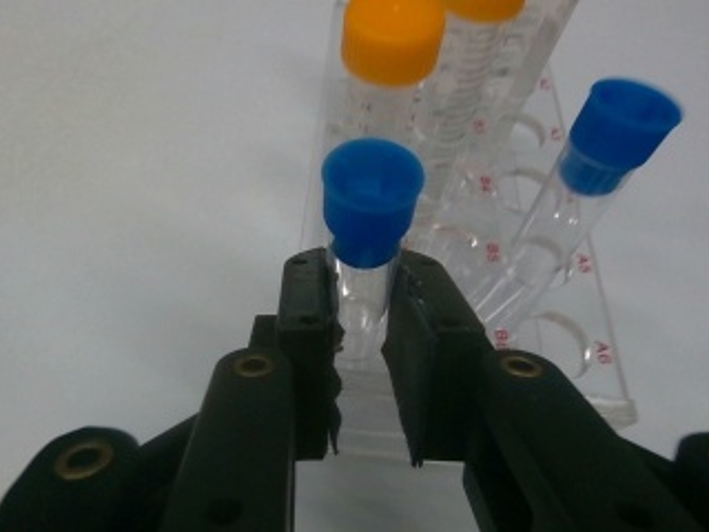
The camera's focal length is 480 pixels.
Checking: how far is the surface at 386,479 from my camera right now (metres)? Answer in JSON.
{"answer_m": 0.165}

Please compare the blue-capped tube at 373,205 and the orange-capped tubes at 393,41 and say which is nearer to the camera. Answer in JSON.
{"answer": "blue-capped tube"}

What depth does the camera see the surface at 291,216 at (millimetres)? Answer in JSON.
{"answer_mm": 217}

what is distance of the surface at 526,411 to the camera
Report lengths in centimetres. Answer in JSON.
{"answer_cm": 6.3}

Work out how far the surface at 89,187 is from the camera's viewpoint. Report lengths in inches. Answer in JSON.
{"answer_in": 8.5}

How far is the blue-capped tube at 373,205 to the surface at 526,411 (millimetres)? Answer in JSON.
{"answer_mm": 34}

